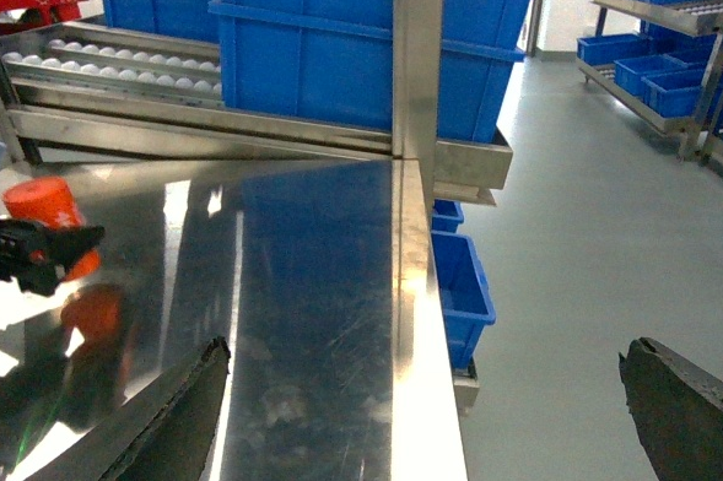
Where is the orange capacitor @ (43, 199) left-right relative to the gripper fingers, and how far? Answer in a sentence.

It comes to 29.3 cm to the left.

How far forward until the jaws are level with the orange capacitor @ (43, 199)? Tell me briefly.

29.1 cm along the approach axis.

